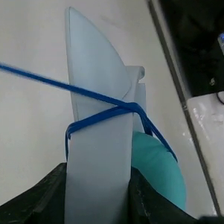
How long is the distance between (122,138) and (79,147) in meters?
0.020

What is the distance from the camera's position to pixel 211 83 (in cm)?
45.1

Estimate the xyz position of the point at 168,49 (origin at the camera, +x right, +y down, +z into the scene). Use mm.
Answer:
(91, -99, 481)

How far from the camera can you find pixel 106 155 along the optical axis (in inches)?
5.05

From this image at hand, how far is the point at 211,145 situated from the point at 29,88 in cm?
28.7

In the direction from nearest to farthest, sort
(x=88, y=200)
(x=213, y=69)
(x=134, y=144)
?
1. (x=88, y=200)
2. (x=134, y=144)
3. (x=213, y=69)

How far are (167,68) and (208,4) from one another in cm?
13.0

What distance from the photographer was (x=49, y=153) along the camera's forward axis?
16.44 inches

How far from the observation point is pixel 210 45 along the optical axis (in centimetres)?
46.1

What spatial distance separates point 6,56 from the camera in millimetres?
474

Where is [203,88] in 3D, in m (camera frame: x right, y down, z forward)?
(0.139, -0.034, 0.448)

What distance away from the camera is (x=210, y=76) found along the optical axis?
456 millimetres

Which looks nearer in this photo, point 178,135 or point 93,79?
point 93,79

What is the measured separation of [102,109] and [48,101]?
32.3 centimetres

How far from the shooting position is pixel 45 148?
420 millimetres

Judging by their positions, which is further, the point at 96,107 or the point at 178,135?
the point at 178,135

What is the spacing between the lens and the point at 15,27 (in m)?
0.494
